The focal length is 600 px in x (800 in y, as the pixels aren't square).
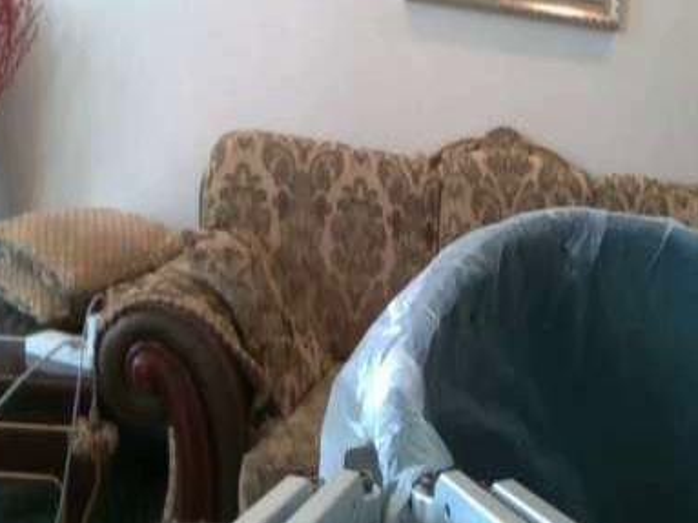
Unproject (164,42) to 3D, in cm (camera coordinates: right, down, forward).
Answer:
(-63.6, -57.0, 206.6)

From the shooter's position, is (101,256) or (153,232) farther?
(153,232)

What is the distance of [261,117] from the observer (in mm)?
2113

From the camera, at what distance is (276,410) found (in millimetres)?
1379

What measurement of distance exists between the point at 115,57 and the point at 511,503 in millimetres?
2161

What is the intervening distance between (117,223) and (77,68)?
21.64 inches

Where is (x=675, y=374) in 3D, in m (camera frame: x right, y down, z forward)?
(0.143, 0.037, 0.255)

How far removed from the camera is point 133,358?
1249 millimetres

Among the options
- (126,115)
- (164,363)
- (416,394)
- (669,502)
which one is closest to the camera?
(416,394)

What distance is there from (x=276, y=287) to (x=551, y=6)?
135.4cm

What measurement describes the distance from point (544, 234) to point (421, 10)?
6.562 ft

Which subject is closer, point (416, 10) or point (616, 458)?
point (616, 458)

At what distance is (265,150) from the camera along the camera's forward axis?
1.852 meters

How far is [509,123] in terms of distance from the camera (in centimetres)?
218.4

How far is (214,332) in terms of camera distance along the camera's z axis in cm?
129.0

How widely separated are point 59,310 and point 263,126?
86.2cm

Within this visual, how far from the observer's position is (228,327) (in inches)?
53.26

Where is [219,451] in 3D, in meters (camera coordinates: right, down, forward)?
(-0.280, 0.308, 1.290)

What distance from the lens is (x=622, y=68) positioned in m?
2.197

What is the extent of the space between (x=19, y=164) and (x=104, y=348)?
43.10 inches

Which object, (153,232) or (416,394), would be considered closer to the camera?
(416,394)

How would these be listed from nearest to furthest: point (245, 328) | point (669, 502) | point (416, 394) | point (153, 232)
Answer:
point (416, 394), point (669, 502), point (245, 328), point (153, 232)

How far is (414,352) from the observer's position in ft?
0.680
